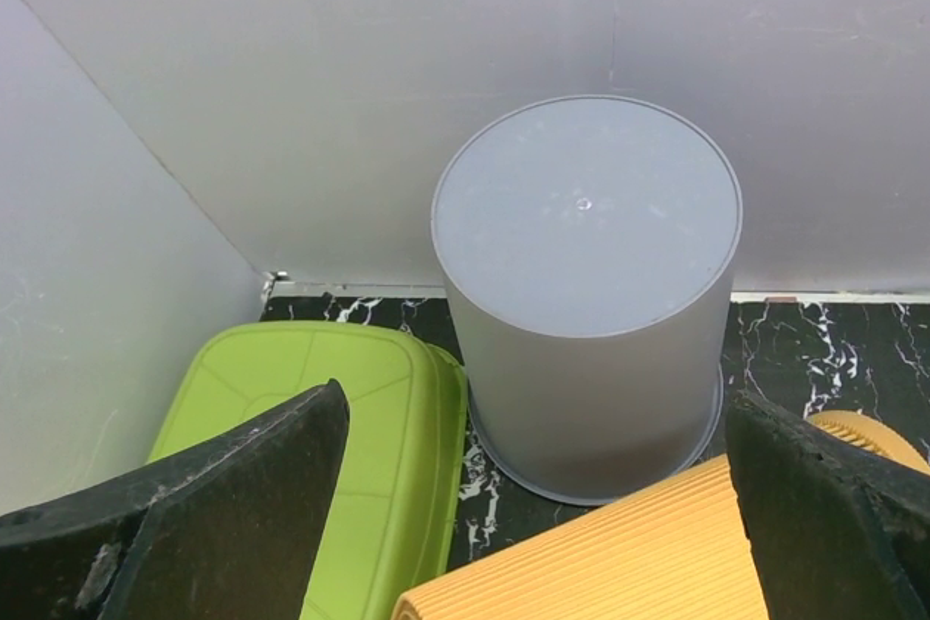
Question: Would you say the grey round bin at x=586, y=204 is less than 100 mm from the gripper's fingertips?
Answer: no

